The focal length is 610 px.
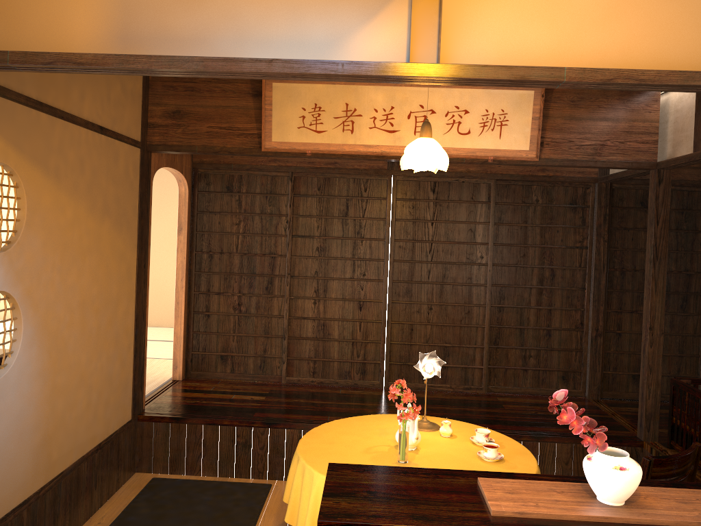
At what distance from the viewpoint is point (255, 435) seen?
4.58 meters

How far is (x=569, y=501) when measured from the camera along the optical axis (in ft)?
6.82

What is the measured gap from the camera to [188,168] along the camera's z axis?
5639 mm

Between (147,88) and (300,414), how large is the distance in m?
2.75

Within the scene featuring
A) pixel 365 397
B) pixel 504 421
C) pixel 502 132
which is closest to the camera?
pixel 502 132

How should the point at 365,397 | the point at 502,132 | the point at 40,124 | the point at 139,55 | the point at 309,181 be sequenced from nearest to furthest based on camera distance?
1. the point at 139,55
2. the point at 40,124
3. the point at 502,132
4. the point at 365,397
5. the point at 309,181

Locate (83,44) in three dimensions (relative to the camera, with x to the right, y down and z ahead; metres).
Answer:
(-1.01, -0.76, 2.29)

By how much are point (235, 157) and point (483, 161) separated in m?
2.41

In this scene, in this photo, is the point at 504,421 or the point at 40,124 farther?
the point at 504,421

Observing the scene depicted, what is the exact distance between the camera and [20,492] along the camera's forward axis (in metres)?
3.09

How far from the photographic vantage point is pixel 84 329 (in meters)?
3.71

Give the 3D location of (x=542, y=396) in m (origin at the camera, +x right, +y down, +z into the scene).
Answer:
(1.78, 1.40, 5.63)

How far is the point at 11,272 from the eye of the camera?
2.93 metres

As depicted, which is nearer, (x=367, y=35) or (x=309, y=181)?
(x=367, y=35)

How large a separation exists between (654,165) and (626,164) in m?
0.21

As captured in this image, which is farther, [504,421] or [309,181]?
[309,181]

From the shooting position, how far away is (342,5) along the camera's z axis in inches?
88.8

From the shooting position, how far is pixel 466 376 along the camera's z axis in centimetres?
569

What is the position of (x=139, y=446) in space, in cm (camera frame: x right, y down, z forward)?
(-160, 152, 461)

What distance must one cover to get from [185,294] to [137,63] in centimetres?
376

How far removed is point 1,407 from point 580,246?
4788 mm

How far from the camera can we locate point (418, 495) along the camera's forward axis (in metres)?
2.12

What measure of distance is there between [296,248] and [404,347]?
4.52 feet
